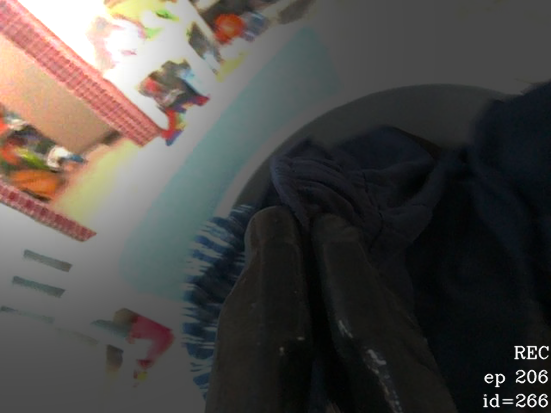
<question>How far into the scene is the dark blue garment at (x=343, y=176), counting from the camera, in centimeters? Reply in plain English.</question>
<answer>Around 11.6 centimeters.</answer>
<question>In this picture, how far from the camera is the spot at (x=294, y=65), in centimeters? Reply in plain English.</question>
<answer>Approximately 43.7 centimeters.</answer>
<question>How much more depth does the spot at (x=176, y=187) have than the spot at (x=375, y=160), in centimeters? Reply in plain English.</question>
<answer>7.1 centimeters, approximately.</answer>
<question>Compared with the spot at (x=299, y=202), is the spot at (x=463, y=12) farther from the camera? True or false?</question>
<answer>True.</answer>
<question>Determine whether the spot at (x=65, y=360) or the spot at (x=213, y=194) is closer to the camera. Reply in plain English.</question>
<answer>Closer: the spot at (x=213, y=194)</answer>
